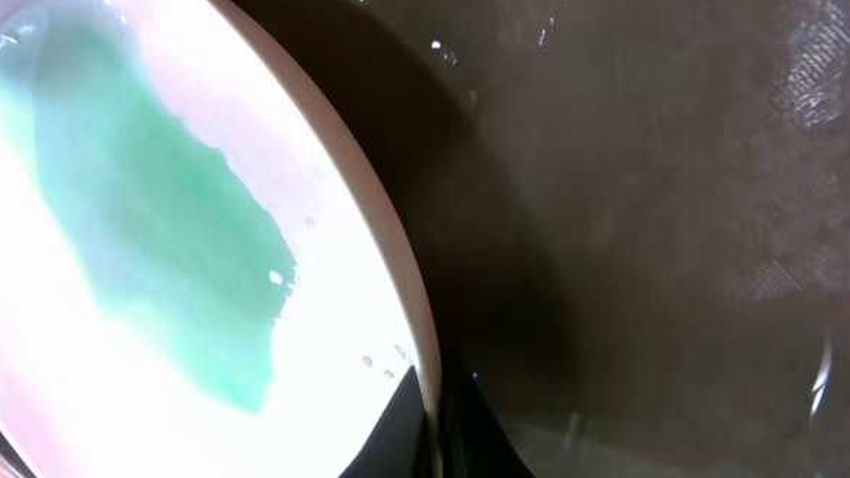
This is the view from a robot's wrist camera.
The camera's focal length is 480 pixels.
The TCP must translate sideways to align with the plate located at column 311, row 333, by 30 mm left.
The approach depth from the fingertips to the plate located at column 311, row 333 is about 18 mm.
